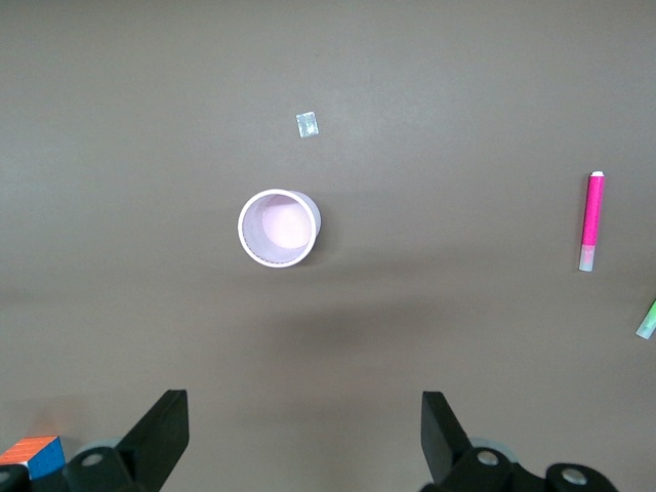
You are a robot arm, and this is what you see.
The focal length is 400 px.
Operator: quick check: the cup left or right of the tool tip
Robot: left
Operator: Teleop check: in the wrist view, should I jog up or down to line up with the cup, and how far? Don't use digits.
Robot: up by six centimetres
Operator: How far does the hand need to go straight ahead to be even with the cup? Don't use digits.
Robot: thirty-eight centimetres
